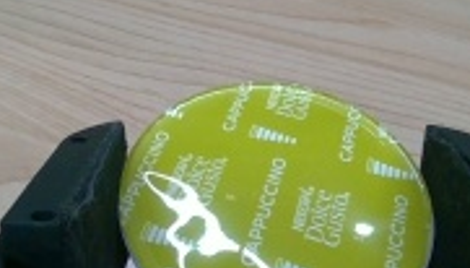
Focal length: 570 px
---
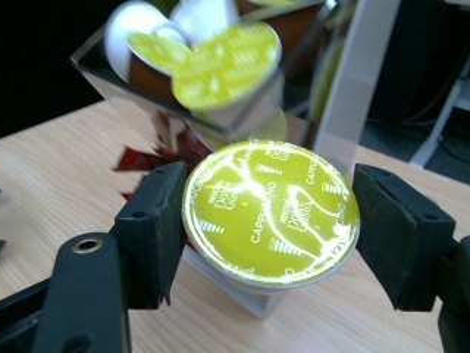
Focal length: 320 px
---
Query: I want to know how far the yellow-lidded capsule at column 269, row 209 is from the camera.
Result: 9.2cm
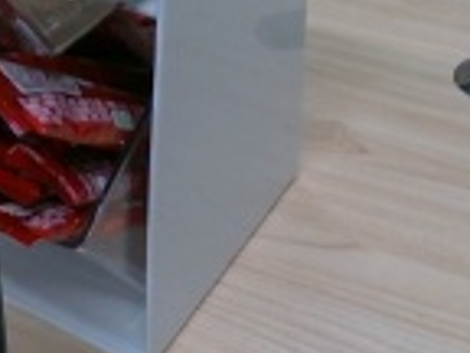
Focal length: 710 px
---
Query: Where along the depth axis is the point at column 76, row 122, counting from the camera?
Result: 18.1cm
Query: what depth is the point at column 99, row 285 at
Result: 28.6cm
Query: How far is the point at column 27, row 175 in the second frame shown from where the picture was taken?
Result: 42.7cm
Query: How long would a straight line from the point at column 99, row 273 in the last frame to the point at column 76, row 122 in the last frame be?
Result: 12.4cm
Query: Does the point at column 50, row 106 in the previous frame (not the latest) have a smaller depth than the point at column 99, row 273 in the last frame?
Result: no
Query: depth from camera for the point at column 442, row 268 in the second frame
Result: 7.0cm
